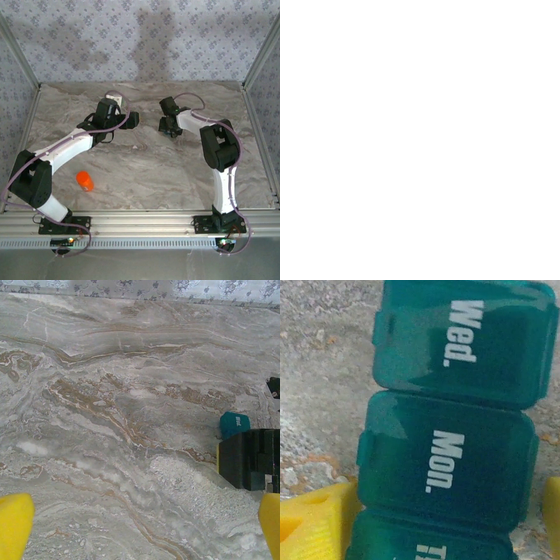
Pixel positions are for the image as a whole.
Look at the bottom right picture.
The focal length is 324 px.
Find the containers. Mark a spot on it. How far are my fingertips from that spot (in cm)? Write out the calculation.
Where the fingertips would meet: pixel (452, 495), depth ≈ 9.3 cm
Containers: pixel (463, 340), depth ≈ 7.0 cm
Forward = object depth - fingertip depth = 7.0 - 9.3 = -2.3 cm
Right of the fingertips ≈ 0.2 cm
Down from the fingertips ≈ -4.3 cm
Straight-line distance = √(forward² + right² + down²) = √((-2.3)² + 0.2² + (-4.3)²) = 4.9 cm
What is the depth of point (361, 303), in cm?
9.7
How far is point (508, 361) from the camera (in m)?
0.07
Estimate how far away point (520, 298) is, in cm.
6.8
